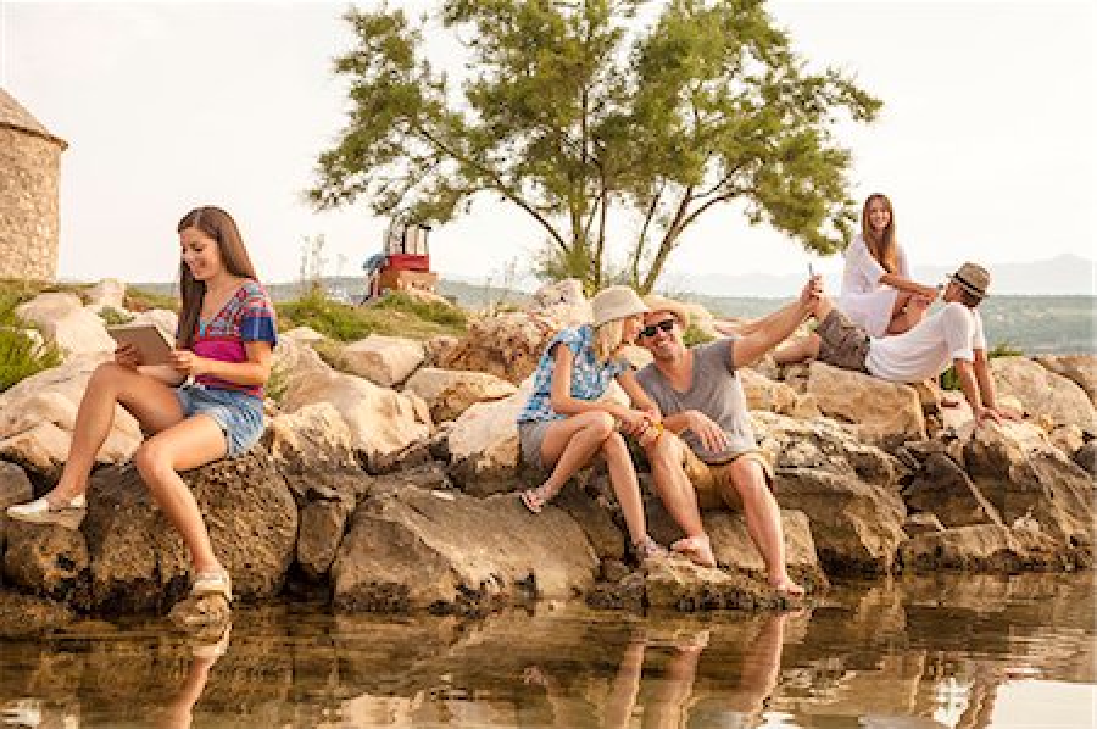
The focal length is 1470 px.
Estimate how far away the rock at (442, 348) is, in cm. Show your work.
Opposite edges: (422, 343), (459, 343)
Actual span ≈ 29.4 cm
Span in pixels = 459 − 422 = 37 px
Distance = focal length × actual span ÷ span in pixels = 1470 × 29.4 ÷ 37 = 1168.1 cm
